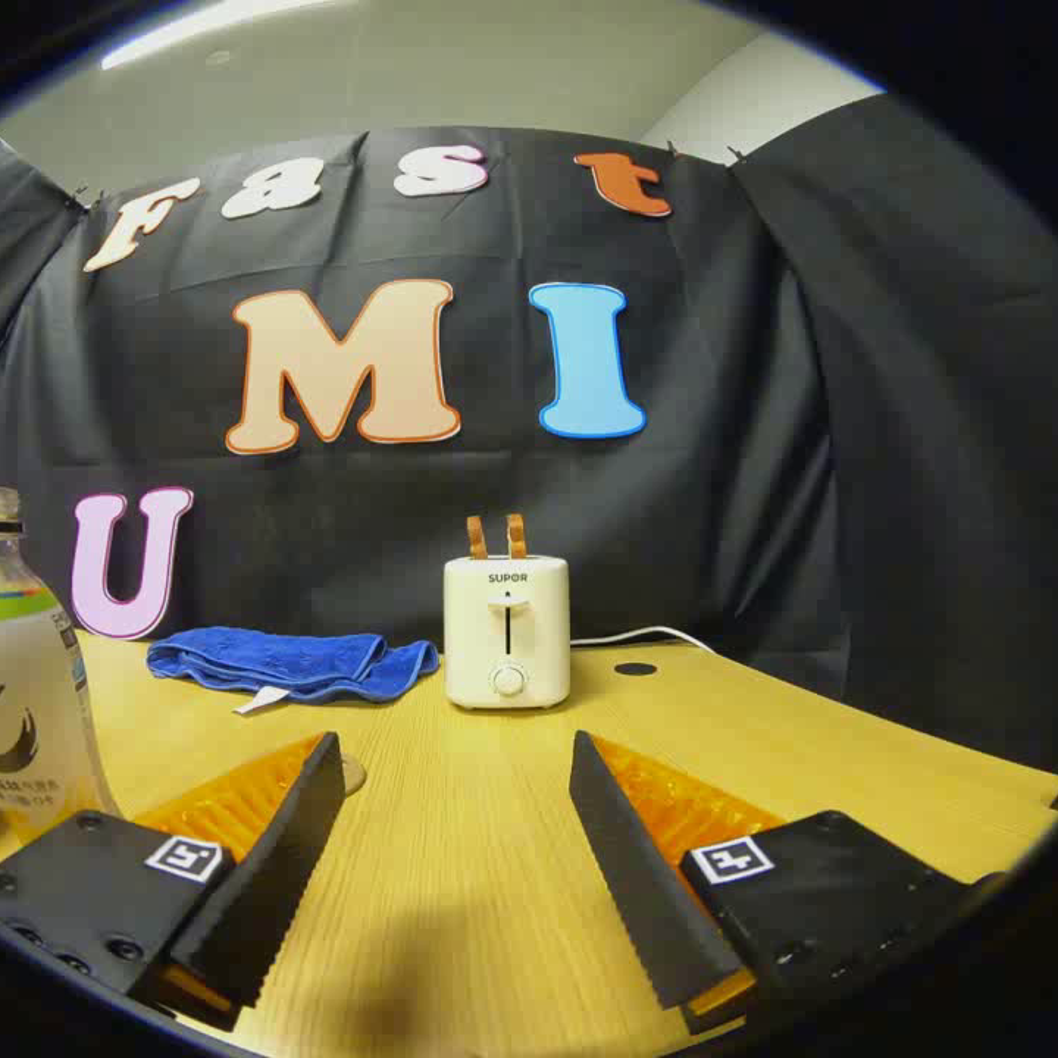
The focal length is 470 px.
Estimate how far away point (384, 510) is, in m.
0.847
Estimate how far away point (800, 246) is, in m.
0.790
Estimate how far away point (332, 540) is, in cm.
85.0
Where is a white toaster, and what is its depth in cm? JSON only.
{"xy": [506, 592], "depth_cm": 44.7}
